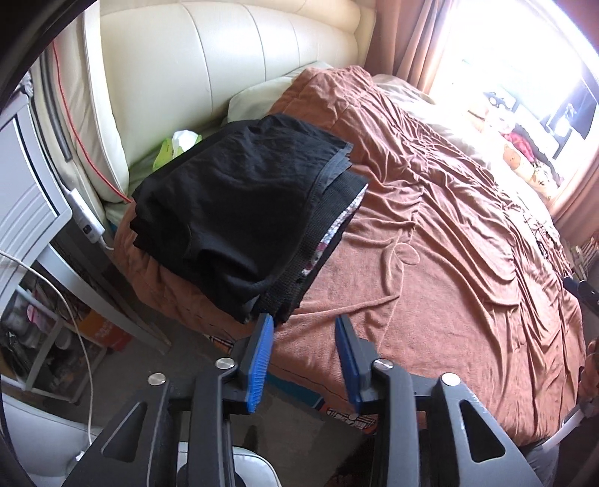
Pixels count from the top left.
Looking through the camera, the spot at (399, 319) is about 12.4 inches away.
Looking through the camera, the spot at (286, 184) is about 8.5 inches away.
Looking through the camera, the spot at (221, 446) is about 1.6 inches away.
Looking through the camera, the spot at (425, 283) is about 14.4 inches away.
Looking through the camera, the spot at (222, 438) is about 1.8 inches away.
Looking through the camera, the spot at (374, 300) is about 12.5 inches away.
